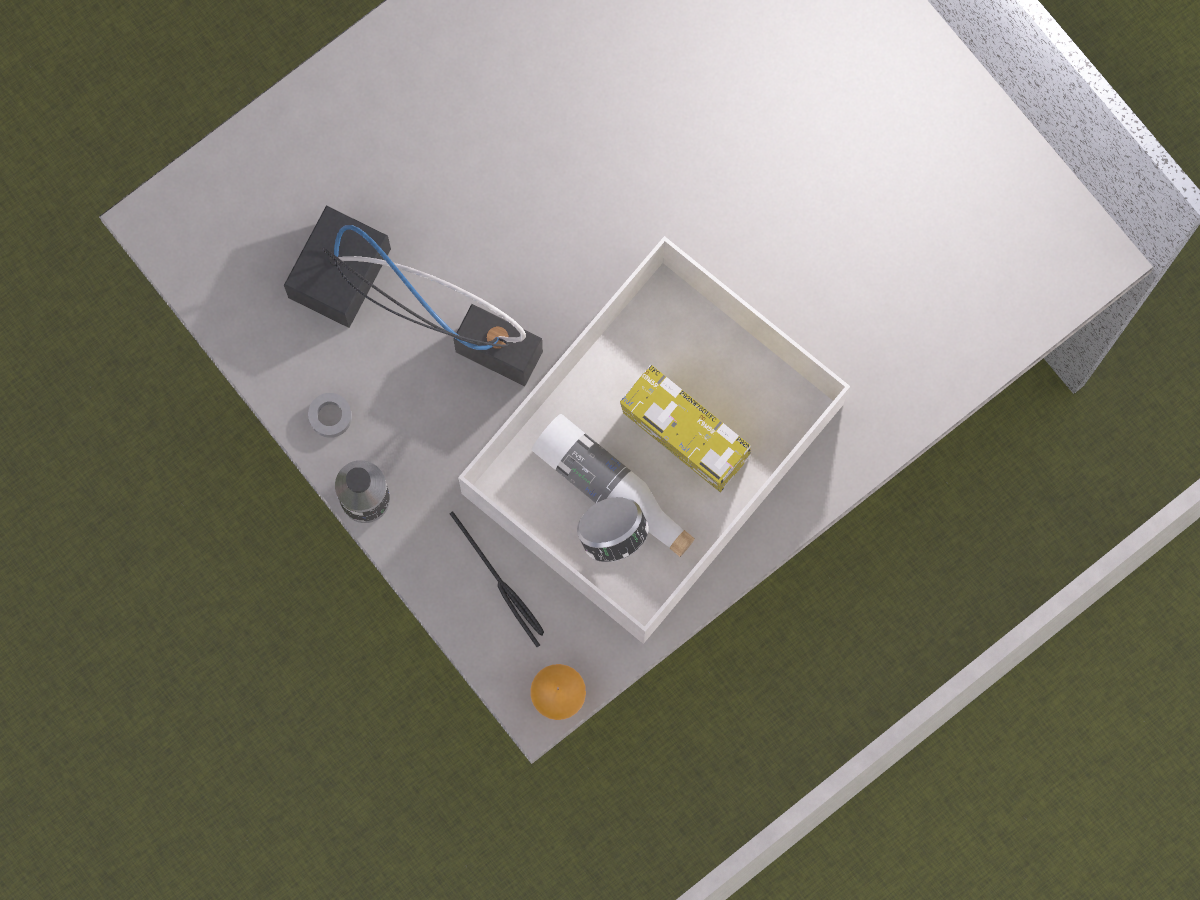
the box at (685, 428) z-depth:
427 cm
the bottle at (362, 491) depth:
423 cm
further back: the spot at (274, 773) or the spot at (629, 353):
the spot at (274, 773)
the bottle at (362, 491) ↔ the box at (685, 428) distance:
41 cm
